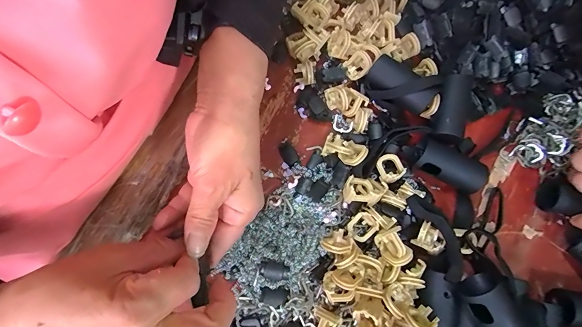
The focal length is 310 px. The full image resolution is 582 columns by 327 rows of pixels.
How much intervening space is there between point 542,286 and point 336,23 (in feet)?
1.04

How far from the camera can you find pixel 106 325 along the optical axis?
154 mm

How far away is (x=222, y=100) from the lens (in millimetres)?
203

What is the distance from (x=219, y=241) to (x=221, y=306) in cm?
4.7

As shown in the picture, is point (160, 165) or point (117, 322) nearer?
point (117, 322)

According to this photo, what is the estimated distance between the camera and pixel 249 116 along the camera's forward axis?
0.21 metres

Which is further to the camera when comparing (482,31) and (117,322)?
(482,31)

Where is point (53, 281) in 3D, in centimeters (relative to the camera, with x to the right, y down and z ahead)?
(-12.3, 6.1, 16.2)

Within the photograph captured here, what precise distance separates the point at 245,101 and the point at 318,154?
112 millimetres

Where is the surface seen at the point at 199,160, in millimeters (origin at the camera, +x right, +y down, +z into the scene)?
(-58, -2, 198)

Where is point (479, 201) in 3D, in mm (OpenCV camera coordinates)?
(181, 37, 301)

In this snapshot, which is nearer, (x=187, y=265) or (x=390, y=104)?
(x=187, y=265)

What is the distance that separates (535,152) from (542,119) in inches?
1.45

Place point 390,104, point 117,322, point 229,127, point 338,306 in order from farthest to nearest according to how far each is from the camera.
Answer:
point 390,104 → point 338,306 → point 229,127 → point 117,322

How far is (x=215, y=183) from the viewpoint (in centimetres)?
19.6

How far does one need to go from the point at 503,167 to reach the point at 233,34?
28.6 centimetres

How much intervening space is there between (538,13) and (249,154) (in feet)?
1.03

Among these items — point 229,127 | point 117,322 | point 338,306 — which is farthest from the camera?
point 338,306

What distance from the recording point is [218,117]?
0.20m

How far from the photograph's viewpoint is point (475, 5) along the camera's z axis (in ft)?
0.99

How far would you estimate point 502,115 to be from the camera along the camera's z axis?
1.037ft

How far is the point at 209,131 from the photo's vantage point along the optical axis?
199 mm

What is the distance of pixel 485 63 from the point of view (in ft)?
1.01
